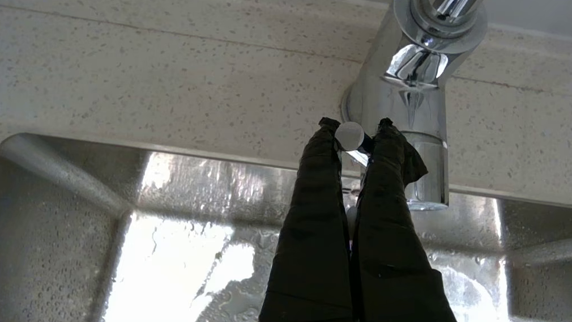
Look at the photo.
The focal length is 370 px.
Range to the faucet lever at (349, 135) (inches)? 5.0 in.
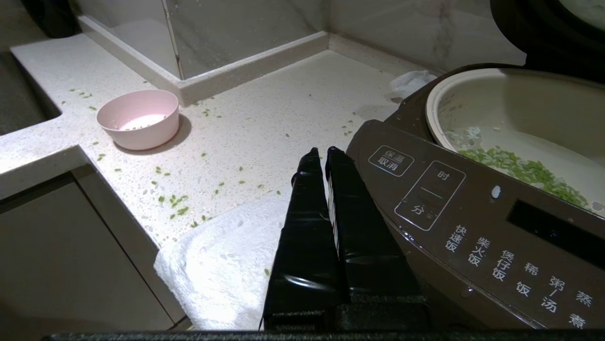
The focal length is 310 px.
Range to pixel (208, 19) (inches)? 19.9 in.
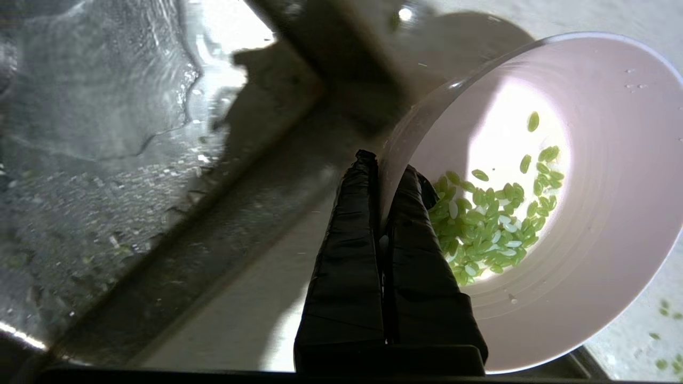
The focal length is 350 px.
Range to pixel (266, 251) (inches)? 8.4 in.
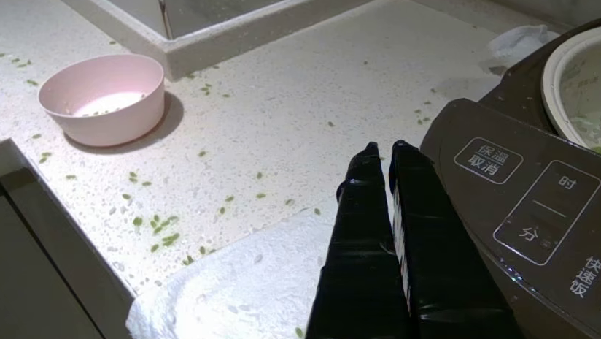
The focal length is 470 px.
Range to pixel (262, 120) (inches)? 18.1 in.
